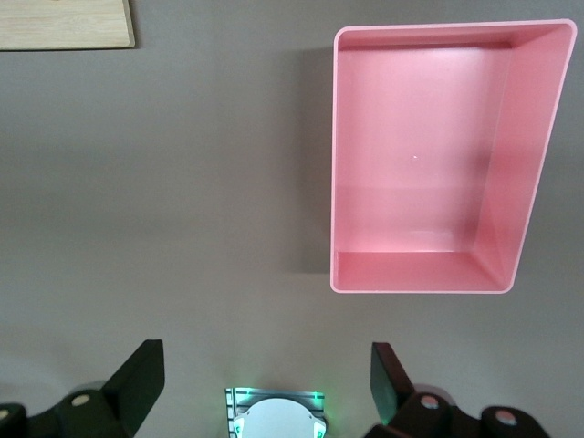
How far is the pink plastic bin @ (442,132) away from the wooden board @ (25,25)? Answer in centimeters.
56.4 centimetres

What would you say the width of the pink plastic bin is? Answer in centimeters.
25.3 centimetres

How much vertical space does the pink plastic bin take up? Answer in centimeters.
9.4 centimetres

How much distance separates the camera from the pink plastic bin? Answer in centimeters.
48.6 centimetres

